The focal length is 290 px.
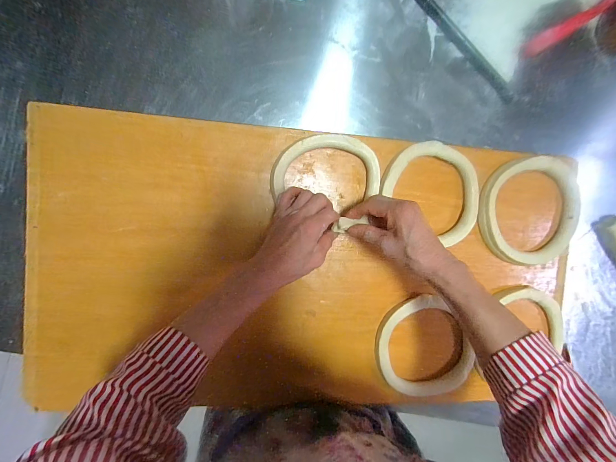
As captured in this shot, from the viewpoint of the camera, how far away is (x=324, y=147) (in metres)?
0.403

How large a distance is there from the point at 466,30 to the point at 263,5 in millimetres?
303

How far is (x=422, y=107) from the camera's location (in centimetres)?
43.1

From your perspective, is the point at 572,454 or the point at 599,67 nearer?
the point at 572,454

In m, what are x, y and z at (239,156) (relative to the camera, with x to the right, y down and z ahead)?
(-0.096, -0.104, 0.399)

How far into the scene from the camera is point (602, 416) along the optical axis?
23.9 cm

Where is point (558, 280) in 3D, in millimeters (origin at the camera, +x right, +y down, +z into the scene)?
(412, 82, 470)

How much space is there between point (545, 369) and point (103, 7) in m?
0.647

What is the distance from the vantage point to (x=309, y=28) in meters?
0.402

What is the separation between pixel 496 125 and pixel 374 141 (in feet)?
0.657

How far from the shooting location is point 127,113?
0.379m

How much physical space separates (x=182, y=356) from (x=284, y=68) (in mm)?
382

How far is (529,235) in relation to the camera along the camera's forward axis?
1.531ft

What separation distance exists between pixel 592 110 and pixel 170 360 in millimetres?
746

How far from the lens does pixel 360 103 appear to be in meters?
0.425

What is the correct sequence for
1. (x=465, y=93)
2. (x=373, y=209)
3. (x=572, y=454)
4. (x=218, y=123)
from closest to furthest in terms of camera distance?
(x=572, y=454)
(x=373, y=209)
(x=218, y=123)
(x=465, y=93)

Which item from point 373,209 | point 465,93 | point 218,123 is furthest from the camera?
point 465,93

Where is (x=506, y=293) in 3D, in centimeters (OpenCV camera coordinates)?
(31.5, 9.9, 45.4)

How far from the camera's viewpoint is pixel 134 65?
1.250 ft

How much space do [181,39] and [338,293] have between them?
414 mm

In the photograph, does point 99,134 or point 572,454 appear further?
point 99,134

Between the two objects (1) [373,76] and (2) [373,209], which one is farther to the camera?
(1) [373,76]

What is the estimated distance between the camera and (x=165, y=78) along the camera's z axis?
0.385 meters
